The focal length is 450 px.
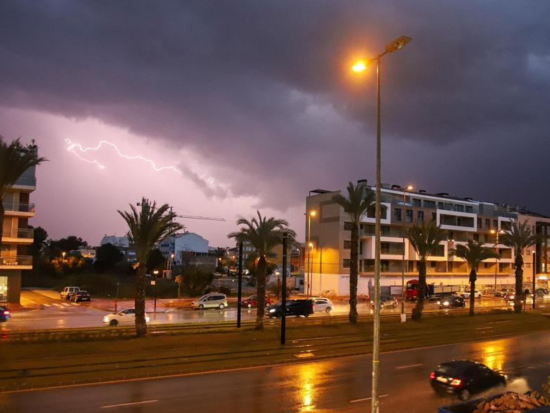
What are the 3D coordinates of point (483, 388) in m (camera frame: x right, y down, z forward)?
(8.70, 7.60, 17.92)

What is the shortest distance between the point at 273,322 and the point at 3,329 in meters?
20.1

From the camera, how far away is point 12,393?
17.5 meters

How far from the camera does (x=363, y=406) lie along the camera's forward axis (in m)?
16.1

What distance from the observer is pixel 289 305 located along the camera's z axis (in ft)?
139

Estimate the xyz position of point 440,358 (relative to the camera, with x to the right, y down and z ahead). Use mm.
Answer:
(9697, 8945, 25417)

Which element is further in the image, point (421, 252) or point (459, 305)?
point (459, 305)

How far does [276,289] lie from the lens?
6558 cm

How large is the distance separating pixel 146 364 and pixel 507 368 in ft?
61.7

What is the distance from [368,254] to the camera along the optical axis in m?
78.2

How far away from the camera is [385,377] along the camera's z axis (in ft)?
67.5

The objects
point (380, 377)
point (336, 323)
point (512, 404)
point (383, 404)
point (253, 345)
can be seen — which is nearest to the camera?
point (512, 404)

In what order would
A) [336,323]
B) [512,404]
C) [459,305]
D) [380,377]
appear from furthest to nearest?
[459,305]
[336,323]
[380,377]
[512,404]

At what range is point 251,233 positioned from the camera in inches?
1392

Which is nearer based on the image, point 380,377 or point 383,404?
point 383,404

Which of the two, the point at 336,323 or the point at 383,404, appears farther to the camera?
the point at 336,323

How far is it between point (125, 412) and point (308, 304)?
29497mm

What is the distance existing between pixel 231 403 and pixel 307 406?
2.84 meters

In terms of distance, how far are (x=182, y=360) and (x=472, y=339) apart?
21.6 m

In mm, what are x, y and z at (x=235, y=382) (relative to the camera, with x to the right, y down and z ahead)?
(-1759, 7888, 19695)

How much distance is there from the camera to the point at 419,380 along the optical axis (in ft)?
66.0

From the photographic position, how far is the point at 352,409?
51.6ft

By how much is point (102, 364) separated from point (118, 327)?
10.9 meters
